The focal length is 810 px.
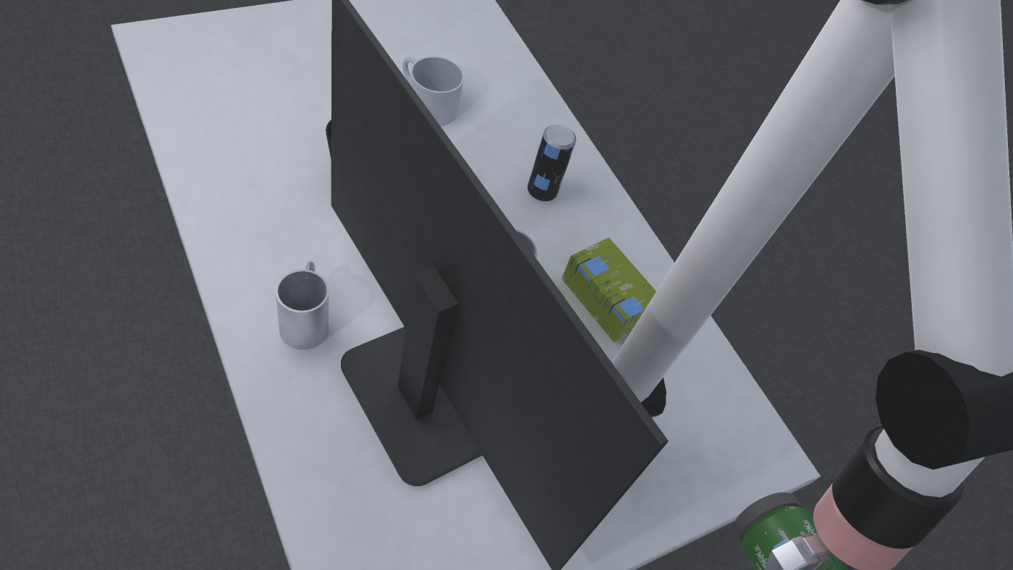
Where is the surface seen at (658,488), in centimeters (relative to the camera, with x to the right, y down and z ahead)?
(20.8, 27.8, 109.8)

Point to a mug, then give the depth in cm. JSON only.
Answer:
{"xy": [436, 80], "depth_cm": 143.9}

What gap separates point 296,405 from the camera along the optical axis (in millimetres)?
1073

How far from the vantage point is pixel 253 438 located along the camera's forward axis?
1.037 metres

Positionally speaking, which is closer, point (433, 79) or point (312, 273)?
point (312, 273)

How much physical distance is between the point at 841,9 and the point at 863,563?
0.408 metres

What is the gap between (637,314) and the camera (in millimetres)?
1181

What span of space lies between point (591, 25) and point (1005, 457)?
1950 mm

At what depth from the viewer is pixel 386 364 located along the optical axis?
1120mm

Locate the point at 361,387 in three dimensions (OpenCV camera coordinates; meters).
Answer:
(-0.197, 0.139, 1.093)

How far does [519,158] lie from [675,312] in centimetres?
65.3

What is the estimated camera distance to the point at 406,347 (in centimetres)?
100.5

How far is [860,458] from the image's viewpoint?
596 mm

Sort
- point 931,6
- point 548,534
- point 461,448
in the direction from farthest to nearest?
point 461,448
point 548,534
point 931,6

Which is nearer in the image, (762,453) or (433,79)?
(762,453)

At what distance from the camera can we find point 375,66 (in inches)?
33.11

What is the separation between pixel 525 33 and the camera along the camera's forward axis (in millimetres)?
2904

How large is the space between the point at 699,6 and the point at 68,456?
105.54 inches

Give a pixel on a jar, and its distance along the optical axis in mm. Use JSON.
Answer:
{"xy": [776, 528], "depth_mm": 707}
